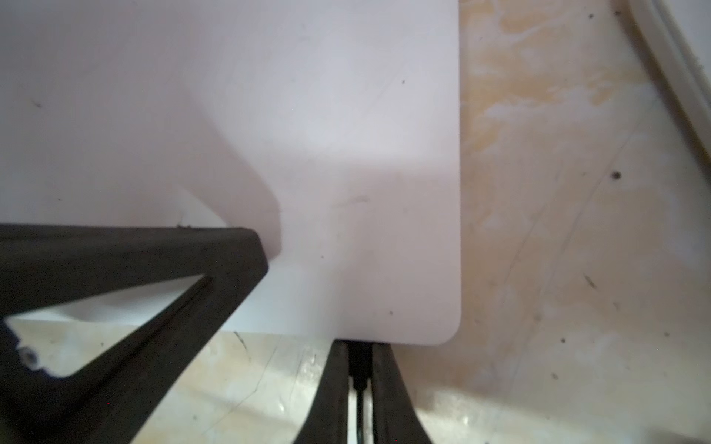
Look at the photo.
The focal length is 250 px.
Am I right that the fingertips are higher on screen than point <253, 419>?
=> yes
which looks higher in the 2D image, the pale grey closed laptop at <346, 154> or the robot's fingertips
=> the pale grey closed laptop at <346, 154>
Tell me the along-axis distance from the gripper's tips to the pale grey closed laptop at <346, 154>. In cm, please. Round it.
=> 2
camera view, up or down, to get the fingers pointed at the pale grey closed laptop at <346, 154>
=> up
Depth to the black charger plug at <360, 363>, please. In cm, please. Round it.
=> 9
